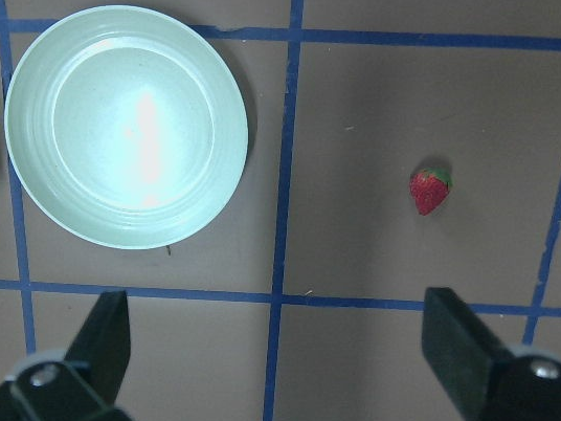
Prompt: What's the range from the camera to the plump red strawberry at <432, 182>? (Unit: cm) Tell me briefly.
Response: The plump red strawberry at <432, 182> lies at roughly 39.4cm from the camera.

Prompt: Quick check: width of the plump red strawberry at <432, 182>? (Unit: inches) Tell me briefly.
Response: The plump red strawberry at <432, 182> measures 1.3in across.

